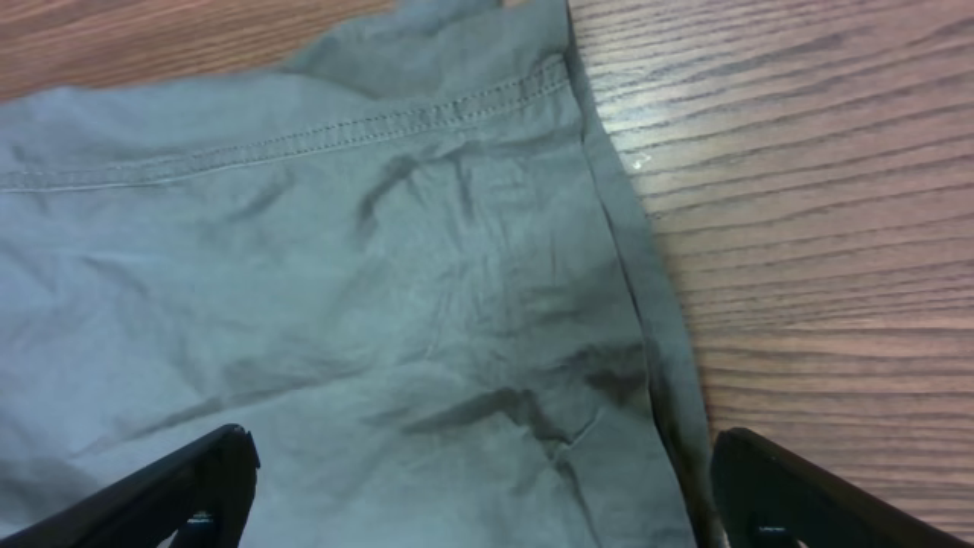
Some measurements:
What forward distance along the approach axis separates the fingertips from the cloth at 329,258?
167mm
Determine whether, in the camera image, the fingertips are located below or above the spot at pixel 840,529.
Above
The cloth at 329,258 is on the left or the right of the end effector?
Left
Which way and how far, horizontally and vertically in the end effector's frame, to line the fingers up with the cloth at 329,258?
Left by 82mm and down by 30mm
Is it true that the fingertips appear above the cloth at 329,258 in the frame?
No
